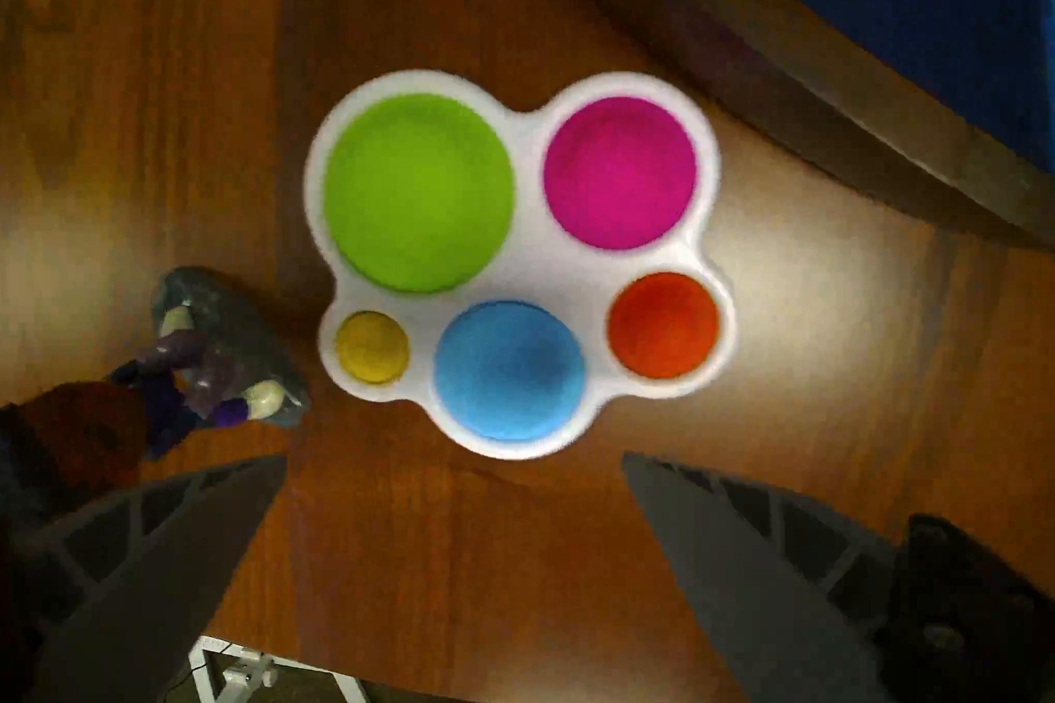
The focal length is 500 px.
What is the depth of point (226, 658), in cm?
129.5
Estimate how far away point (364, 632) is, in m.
0.211
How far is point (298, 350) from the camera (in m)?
0.181
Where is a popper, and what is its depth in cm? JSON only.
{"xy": [517, 261], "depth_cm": 15.2}
